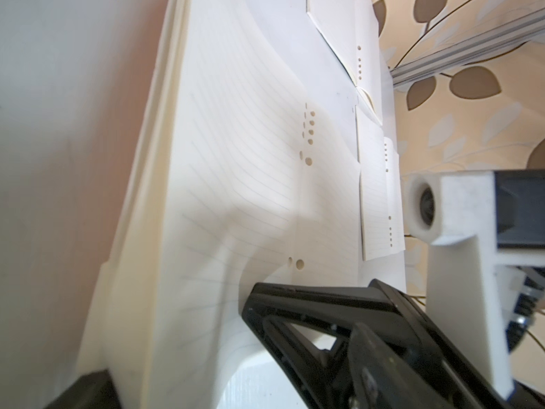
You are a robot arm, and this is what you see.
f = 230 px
- Is it the case that the surface at column 209, row 328 lies farther from the camera than the surface at column 422, row 15? Return a boolean.
- false
- Of the surface at column 345, row 121 and the surface at column 388, row 231, which sits deeper in the scene?
- the surface at column 388, row 231
- Estimate the distance between the camera and the surface at column 29, row 321.
- roughly 6.4 cm
